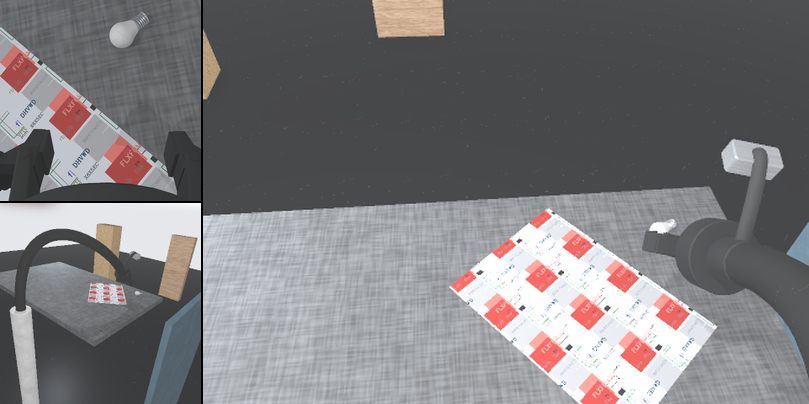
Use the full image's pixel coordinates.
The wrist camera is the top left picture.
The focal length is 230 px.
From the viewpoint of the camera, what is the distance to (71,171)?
0.789 ft

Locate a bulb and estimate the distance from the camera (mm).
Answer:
[127, 30], 225 mm

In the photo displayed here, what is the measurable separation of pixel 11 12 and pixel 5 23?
1.6cm

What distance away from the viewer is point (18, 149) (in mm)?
114

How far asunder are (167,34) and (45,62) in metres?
0.14

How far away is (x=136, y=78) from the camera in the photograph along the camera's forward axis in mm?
241

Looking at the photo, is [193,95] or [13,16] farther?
[13,16]

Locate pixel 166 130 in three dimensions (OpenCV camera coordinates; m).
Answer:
(0.066, 0.030, 0.228)

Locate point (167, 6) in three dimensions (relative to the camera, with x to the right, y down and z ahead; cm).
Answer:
(7.2, -10.2, 24.6)

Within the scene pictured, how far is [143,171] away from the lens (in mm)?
227

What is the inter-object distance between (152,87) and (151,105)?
19mm

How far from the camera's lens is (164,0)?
0.25 metres

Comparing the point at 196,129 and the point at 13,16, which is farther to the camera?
the point at 13,16

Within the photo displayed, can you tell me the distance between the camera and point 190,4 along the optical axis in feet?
0.79

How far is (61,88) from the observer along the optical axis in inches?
10.06

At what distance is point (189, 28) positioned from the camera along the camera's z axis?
23.8cm

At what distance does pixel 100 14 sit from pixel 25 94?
0.12m
